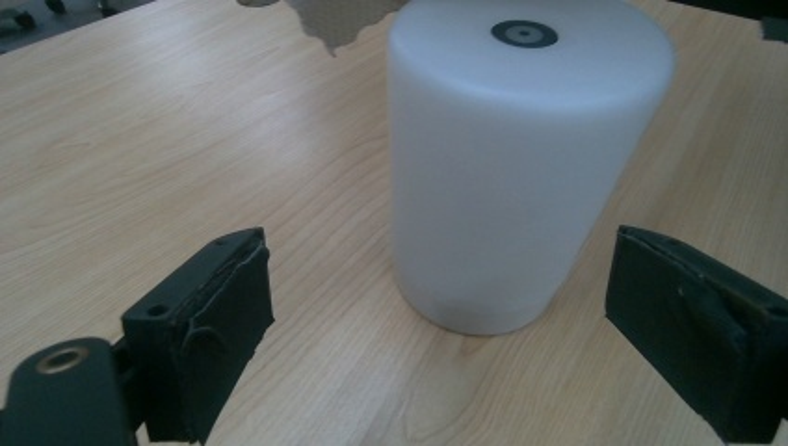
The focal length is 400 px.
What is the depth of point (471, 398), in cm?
16.2
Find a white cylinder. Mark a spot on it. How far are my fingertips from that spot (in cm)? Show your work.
Where the fingertips would meet: at (430, 246), depth ≈ 11.2 cm
White cylinder: at (528, 78), depth ≈ 10.1 cm
Forward = object depth - fingertip depth = 10.1 - 11.2 = -1.1 cm
Right of the fingertips ≈ 2.4 cm
Down from the fingertips ≈ -4.3 cm
Total distance = sqrt(forward^2 + right^2 + down^2) = sqrt((-1.1)^2 + 2.4^2 + (-4.3)^2) = 5.0 cm
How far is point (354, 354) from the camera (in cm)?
17.5
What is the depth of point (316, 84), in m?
0.315
